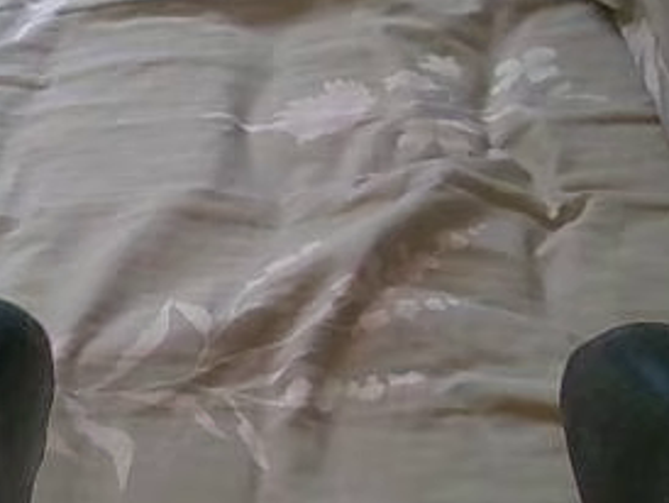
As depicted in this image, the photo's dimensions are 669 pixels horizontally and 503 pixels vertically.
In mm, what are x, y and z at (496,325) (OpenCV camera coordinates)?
(74, 35, 464)

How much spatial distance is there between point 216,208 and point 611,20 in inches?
11.42

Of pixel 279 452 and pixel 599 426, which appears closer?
pixel 599 426

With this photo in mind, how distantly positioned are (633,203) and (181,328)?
0.797 feet

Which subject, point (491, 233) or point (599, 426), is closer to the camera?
point (599, 426)

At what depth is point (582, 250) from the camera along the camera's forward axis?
0.505 metres

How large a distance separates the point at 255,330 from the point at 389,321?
2.47 inches

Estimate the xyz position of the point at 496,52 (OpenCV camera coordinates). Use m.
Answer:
(0.098, -0.121, 0.628)

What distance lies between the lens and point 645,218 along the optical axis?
52.0 cm

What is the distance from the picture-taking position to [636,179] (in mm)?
541

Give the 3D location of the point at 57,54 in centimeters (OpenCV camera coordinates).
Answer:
(-18.0, -12.6, 63.3)

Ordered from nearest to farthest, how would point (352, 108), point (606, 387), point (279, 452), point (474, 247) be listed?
1. point (606, 387)
2. point (279, 452)
3. point (474, 247)
4. point (352, 108)

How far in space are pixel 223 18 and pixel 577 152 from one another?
251 mm

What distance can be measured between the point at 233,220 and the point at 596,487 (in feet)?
1.392

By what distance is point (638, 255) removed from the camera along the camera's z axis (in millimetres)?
501

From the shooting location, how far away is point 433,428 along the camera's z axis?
0.420 meters

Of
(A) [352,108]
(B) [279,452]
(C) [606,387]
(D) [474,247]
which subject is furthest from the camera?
(A) [352,108]

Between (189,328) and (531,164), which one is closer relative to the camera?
(189,328)

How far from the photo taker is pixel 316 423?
1.379ft

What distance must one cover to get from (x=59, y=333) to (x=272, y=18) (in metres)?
0.294

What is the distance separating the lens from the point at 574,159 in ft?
1.819

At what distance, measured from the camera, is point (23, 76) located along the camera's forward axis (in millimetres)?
615

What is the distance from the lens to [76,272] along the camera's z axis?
0.485 m
